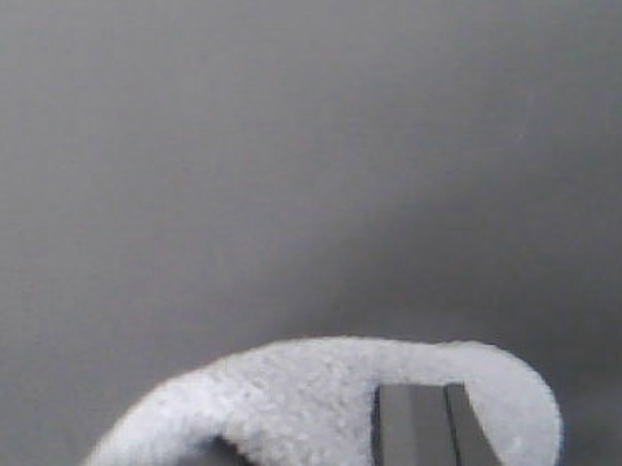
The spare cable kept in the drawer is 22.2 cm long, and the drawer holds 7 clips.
Input: From the viewpoint of this shot, is point (0, 294) under 80cm away? Yes or no?
Output: Yes.
Input: How much farther into the scene does point (82, 161) lie than point (488, 455) in cm? Number only.
Output: 25.9
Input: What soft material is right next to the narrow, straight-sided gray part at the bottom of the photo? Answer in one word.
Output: Cloth
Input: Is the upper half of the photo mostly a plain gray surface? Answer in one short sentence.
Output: Yes, the upper half is mostly plain gray.
Input: which is nearer, point (153, 223) or the gray cloth near (307, 395)
Output: gray cloth near (307, 395)
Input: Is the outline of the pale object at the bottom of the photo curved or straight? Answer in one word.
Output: Curved
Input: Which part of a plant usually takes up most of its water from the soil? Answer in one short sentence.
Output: The roots take up most of a plant's water.
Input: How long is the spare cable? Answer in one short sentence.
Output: The spare cable is 22.2 cm long.
Input: Next, the distance between point (0, 294) and the gray cloth near (307, 395). Answer in cm. Number only.
Output: 27.3
